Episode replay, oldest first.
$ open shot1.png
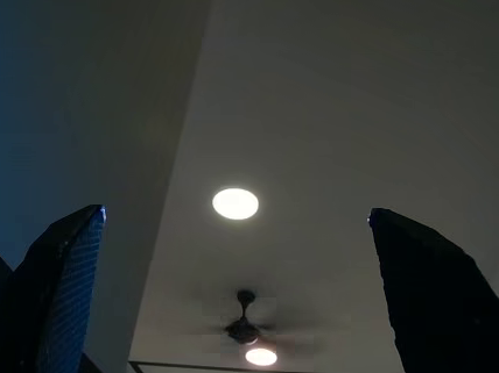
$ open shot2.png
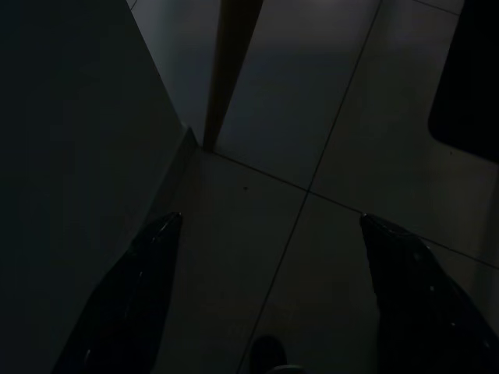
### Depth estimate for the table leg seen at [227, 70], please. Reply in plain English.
The camera is 45.7 centimetres from the table leg seen at [227, 70].

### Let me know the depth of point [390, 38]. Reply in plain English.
Somewhere near 78.6 centimetres.

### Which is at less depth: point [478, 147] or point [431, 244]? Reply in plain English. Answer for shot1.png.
It looks like point [431, 244] is nearer.

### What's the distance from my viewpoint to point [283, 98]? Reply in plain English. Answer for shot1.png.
Maybe 83.5 centimetres.

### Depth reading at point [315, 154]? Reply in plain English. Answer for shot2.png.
70.5 centimetres, roughly.

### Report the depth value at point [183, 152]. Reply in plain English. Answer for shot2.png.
I'd estimate 65.8 centimetres.

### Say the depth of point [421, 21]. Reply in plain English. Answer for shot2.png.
Close to 79.9 centimetres.

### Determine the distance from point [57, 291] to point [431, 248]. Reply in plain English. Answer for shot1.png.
I'd say 6.6 centimetres.

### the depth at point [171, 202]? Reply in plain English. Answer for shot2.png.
Looks like 68.1 centimetres.

